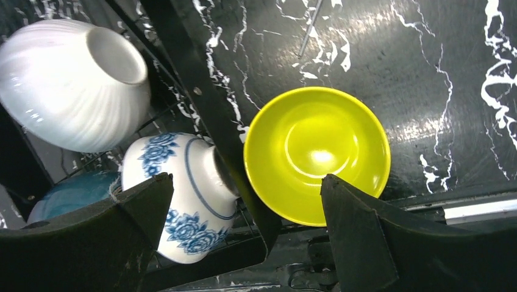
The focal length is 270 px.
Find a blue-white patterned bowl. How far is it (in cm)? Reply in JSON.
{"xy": [175, 153], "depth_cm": 19.7}
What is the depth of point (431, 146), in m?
0.225
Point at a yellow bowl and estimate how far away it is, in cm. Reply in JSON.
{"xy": [316, 135], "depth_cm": 24.5}
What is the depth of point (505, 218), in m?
0.221
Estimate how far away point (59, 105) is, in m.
0.190
